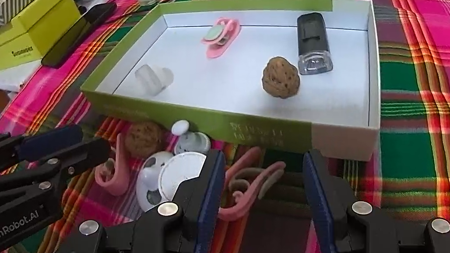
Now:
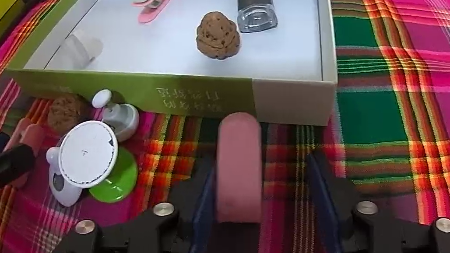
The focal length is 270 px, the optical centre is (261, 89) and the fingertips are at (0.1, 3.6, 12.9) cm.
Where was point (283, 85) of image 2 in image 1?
[336, 128]
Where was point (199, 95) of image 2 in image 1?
[266, 132]
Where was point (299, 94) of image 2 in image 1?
[348, 136]
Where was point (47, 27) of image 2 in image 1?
[118, 54]
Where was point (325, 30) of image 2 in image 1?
[373, 78]
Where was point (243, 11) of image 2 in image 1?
[303, 56]
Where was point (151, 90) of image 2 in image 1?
[223, 124]
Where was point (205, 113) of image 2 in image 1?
[269, 145]
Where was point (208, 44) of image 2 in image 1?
[273, 86]
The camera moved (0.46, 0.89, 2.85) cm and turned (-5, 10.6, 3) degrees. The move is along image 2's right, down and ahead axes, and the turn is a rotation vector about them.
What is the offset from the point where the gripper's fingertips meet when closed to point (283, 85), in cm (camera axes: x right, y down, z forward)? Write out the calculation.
In image 1: (336, 128)
Lens distortion: too large to triangulate
Depth by eye ≈ 11.7 cm
Right of the camera = (x - centre x) × depth / focal length = (283 - 261) × 11.7 / 270 = 1.0 cm
Down from the camera = (y - centre y) × depth / focal length = (85 - 89) × 11.7 / 270 = -0.2 cm
From the fingertips = (right, down, depth) - fingertips = (1.0, -0.2, 11.7) - (0.1, 3.6, 12.9) = (0.9, -3.8, -1.2) cm
Is that point where the fingertips would close? no
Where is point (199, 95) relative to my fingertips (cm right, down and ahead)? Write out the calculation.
In image 1: (266, 132)
Lens distortion: small
With the camera's turn undone = (266, 132) rotated by (5, -10.6, -3) degrees = (217, 109)
Disparity in x = 217 - 199 = 18 px
Pixels from centre = 217 - 261 = -44 px
Depth = (focal length × move right - pixels from centre × move ahead) / disparity = (270 × 0.46 - (-44) × 2.85) / 18 = (124.2 - (-125.4)) / 18 = 249.6 / 18 = 13.9 cm
Right of the camera = (x - centre x) × depth / focal length = (199 - 261) × 13.9 / 270 = -3.2 cm
Down from the camera = (y - centre y) × depth / focal length = (95 - 89) × 13.9 / 270 = 0.3 cm
From the fingertips = (right, down, depth) - fingertips = (-3.2, 0.3, 13.9) - (0.1, 3.6, 12.9) = (-3.3, -3.3, 1.0) cm
Is that point where the fingertips would close? no
